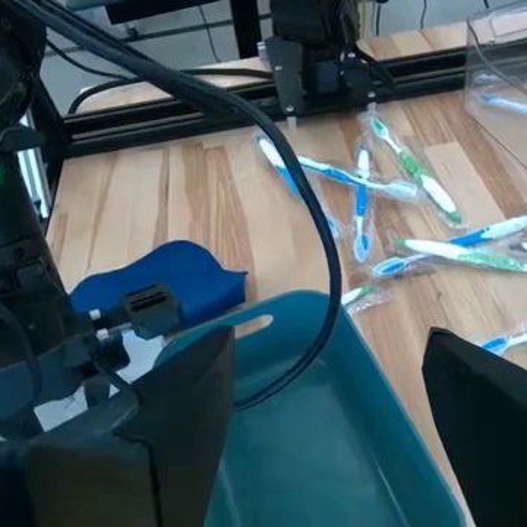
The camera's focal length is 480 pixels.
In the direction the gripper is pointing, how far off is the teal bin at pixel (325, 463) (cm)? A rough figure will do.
18 centimetres
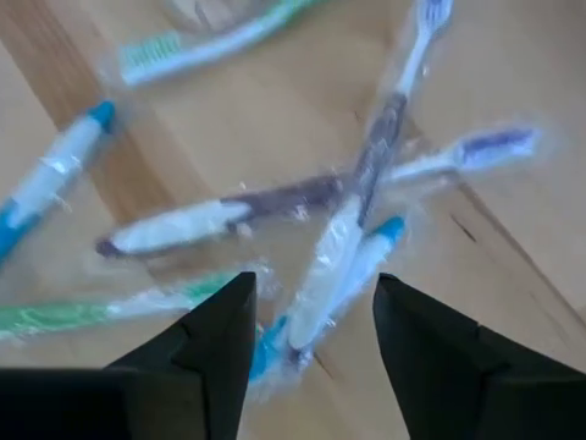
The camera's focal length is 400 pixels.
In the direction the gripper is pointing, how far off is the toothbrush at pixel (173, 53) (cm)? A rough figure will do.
10 centimetres
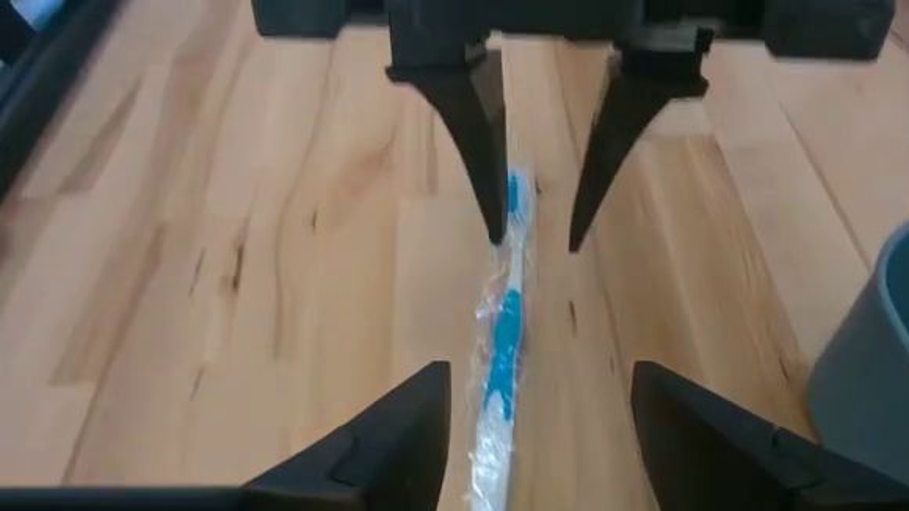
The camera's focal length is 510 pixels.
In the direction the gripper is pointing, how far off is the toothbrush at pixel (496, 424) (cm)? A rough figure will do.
8 centimetres
